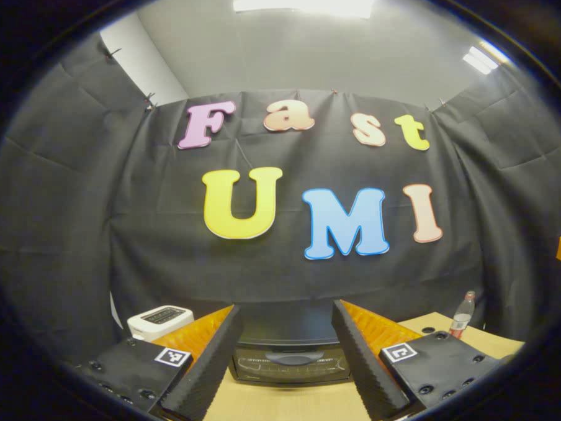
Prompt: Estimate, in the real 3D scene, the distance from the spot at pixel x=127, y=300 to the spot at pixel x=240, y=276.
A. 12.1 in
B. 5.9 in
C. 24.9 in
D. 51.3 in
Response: C.

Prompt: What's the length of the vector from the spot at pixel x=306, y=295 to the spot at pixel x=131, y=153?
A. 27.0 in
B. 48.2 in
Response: B.

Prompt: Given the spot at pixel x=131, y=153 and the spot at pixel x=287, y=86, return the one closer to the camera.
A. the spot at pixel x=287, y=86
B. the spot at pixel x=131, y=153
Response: B.

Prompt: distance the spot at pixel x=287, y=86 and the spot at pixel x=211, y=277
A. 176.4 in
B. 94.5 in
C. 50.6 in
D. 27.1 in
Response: B.

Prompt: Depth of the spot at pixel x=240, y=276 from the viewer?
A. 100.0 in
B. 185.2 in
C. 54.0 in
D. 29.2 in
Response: D.

